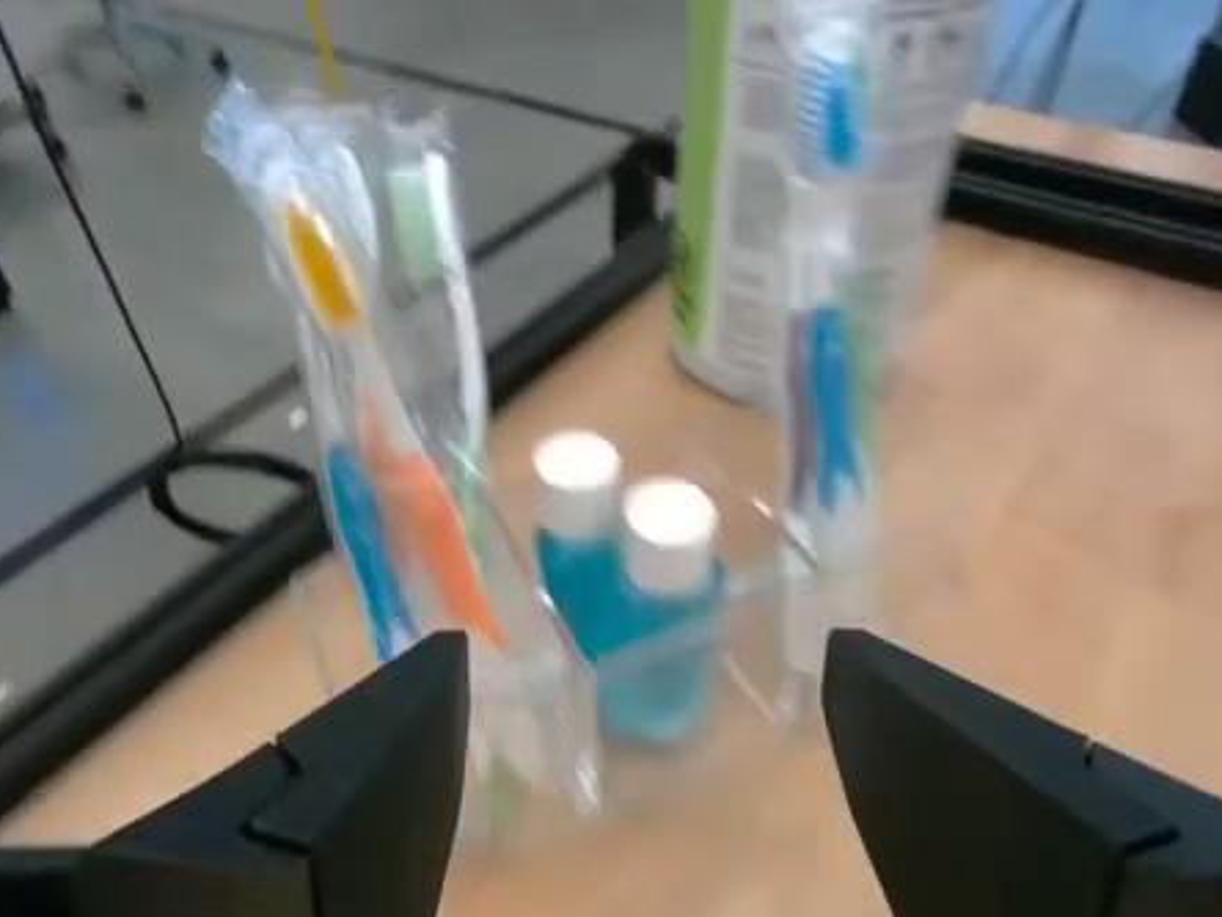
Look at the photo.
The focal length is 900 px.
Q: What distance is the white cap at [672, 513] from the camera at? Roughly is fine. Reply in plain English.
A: Looking through the camera, the white cap at [672, 513] is about 22 centimeters away.
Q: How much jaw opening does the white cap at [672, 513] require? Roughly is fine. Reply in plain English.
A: Edge to edge, the white cap at [672, 513] spans 2 centimeters.
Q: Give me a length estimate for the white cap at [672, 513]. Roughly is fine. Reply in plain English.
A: Along its longest axis, the white cap at [672, 513] measures 3 centimeters.
